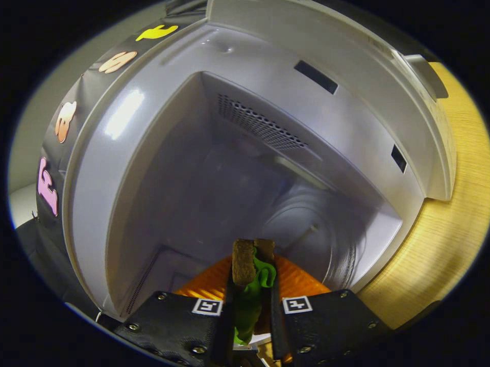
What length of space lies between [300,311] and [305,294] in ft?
0.070

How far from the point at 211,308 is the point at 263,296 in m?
0.041

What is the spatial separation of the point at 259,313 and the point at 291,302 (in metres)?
0.034

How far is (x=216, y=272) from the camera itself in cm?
9.7

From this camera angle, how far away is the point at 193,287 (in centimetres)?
7.6

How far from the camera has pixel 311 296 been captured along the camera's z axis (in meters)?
0.058

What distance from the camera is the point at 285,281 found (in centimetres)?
8.2

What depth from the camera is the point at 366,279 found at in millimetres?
87

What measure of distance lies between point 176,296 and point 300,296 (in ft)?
0.210

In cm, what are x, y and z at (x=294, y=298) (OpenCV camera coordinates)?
(2.3, 6.3, 5.9)

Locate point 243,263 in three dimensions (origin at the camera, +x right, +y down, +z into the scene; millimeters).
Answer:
(-2, 59, 98)

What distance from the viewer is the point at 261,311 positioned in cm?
7.1

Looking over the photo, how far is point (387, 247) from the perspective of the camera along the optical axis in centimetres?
8.3

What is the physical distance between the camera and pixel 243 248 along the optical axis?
109 mm

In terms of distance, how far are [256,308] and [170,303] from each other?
52 millimetres

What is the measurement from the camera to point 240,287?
83 mm

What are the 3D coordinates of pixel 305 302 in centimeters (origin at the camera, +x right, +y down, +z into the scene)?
(2.7, 6.2, 5.4)
